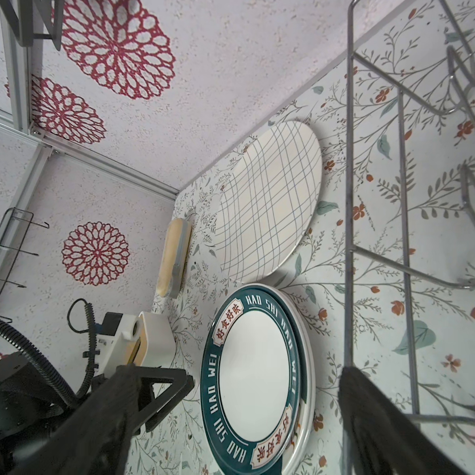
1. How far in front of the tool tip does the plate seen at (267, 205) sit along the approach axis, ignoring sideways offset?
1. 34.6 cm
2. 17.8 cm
1
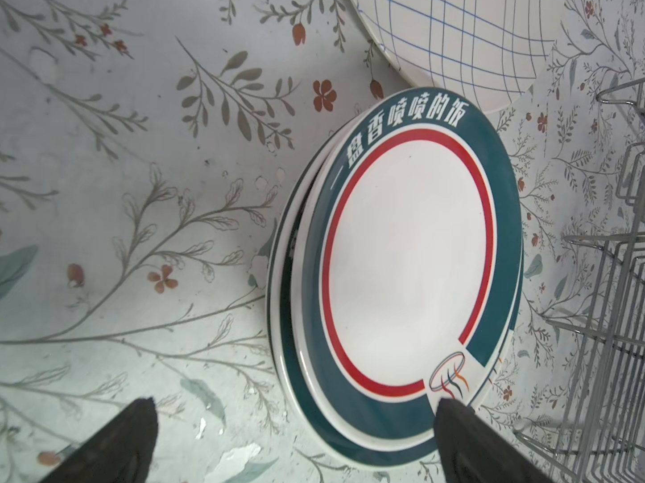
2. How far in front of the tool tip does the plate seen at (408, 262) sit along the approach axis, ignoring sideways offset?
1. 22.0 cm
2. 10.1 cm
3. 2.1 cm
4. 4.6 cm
2
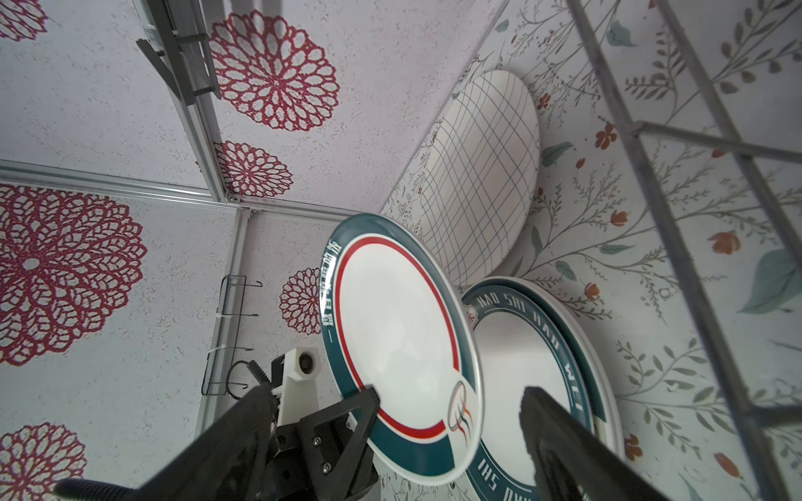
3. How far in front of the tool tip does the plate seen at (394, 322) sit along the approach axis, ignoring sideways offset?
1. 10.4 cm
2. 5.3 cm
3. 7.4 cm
1
